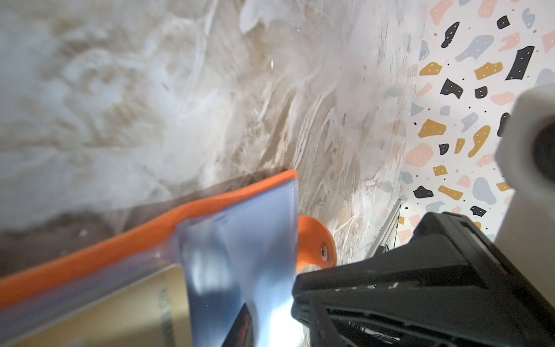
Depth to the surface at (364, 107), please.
21.9cm

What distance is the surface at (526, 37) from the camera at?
41.5cm

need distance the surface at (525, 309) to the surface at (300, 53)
14.3cm

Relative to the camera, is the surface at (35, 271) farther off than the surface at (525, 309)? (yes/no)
no

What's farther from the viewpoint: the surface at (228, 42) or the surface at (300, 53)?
the surface at (300, 53)

